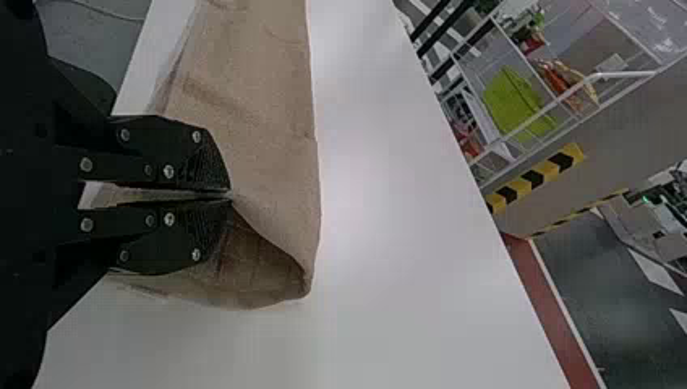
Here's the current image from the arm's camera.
> From the camera, how far is the spot at (535, 300)? A rough figure will do.
The z-distance from the camera to the spot at (535, 300) is 97 inches.
> Please compare the spot at (357, 218) and the spot at (341, 360) and say which is nearer to the camera.
Of the spot at (357, 218) and the spot at (341, 360), the camera is closer to the spot at (341, 360).
> How much deeper does the spot at (650, 127) sit in the image than the spot at (449, 297)? A rough figure will do.
The front-to-back separation from the spot at (449, 297) back to the spot at (650, 127) is 58 inches.
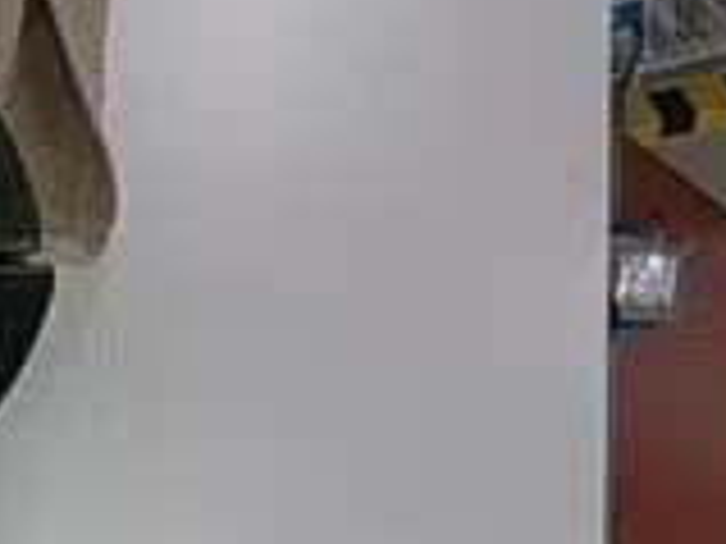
> From the camera, how far is the spot at (659, 363)? A rough figure will do.
The z-distance from the camera to the spot at (659, 363) is 93 inches.
> Please compare the spot at (408, 514) and the spot at (659, 267) and say which is nearer to the camera.
Of the spot at (408, 514) and the spot at (659, 267), the camera is closer to the spot at (408, 514).
> How much deeper does the spot at (696, 500) sit in the image than the spot at (66, 130)? A rough figure will do.
The front-to-back separation from the spot at (66, 130) back to the spot at (696, 500) is 86 inches.
